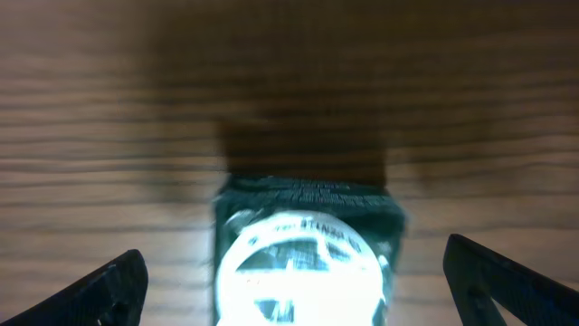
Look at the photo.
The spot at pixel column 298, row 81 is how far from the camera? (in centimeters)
10.6
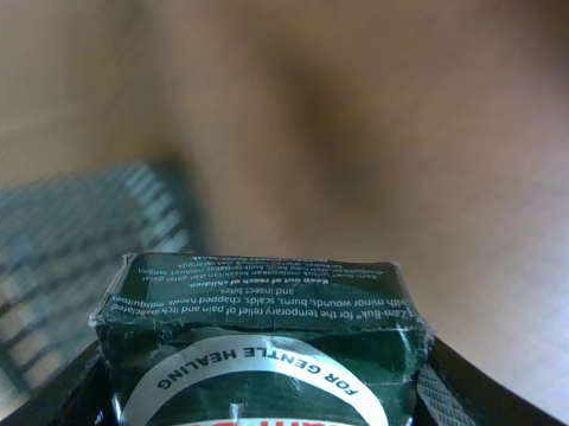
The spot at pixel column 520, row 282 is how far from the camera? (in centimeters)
15.9
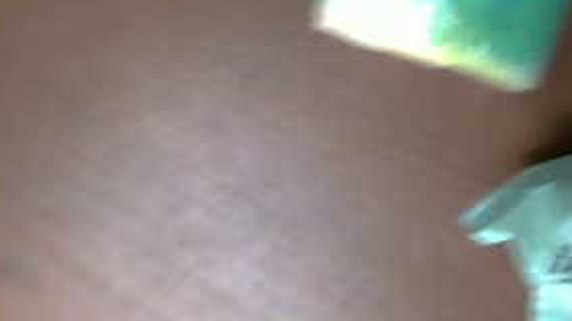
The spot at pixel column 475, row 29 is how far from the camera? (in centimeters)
14.3
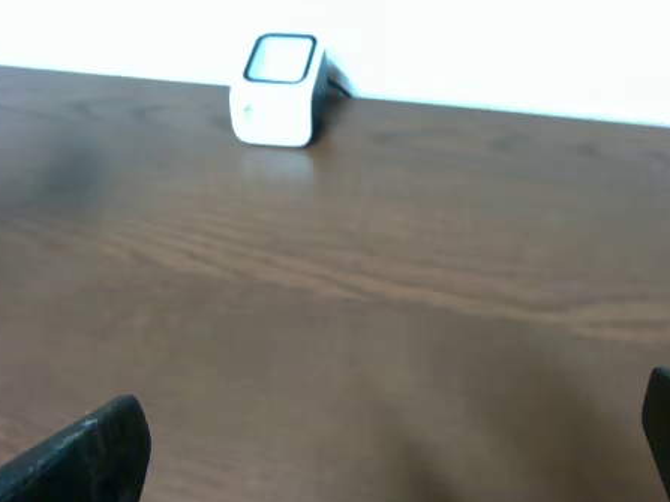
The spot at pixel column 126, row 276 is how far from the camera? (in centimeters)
39.7
